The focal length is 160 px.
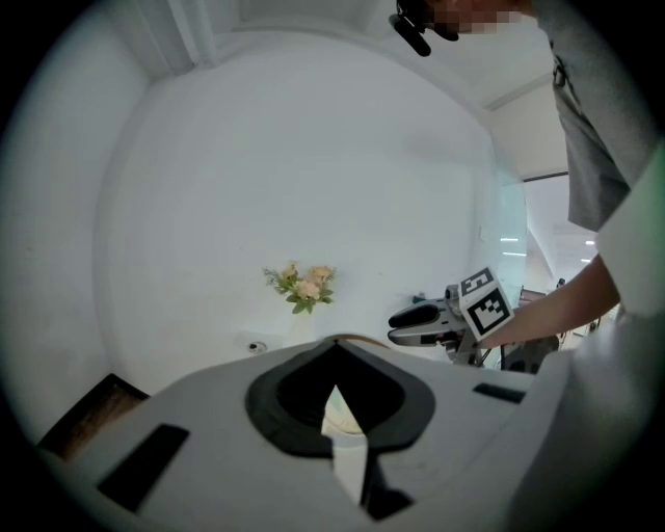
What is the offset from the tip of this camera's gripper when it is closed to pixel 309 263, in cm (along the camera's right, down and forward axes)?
(-9.7, -6.2, 46.6)

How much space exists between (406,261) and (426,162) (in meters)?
0.52

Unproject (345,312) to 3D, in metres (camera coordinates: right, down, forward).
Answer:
(0.051, 0.191, 0.627)

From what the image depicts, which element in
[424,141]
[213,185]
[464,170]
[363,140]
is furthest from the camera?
[464,170]

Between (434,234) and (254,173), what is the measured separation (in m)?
0.84

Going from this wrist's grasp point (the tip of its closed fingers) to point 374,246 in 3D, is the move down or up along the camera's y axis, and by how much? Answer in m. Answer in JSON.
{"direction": "up", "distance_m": 0.131}

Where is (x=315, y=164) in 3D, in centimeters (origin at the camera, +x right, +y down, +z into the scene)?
(-6.8, -38.9, 53.9)

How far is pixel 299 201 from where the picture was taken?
1.787 feet

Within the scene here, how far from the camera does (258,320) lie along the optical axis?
552 mm

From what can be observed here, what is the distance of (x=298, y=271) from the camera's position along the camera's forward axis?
57.1 cm

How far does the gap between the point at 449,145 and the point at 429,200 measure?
448mm

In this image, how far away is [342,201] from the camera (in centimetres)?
57.7

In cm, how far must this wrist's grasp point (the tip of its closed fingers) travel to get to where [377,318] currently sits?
61.2

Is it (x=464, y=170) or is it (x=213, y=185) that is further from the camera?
(x=464, y=170)

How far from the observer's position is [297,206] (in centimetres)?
54.5

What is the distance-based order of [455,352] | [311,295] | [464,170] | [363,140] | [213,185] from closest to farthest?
[455,352], [311,295], [213,185], [363,140], [464,170]

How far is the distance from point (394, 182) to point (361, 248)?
337 millimetres

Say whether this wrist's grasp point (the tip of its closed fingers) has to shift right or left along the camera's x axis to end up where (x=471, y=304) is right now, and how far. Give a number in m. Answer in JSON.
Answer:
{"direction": "right", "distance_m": 0.172}

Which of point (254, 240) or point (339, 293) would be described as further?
point (339, 293)

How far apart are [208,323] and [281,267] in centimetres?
38.2

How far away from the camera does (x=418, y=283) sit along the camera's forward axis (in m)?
0.69

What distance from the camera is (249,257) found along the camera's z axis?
0.53 m

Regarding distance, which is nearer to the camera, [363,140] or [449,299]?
[449,299]

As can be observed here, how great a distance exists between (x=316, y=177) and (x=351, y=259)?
0.34m

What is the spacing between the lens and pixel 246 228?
1.688 ft

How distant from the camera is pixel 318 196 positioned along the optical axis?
0.56 meters

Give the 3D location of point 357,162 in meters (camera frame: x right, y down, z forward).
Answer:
(0.102, -0.424, 0.572)
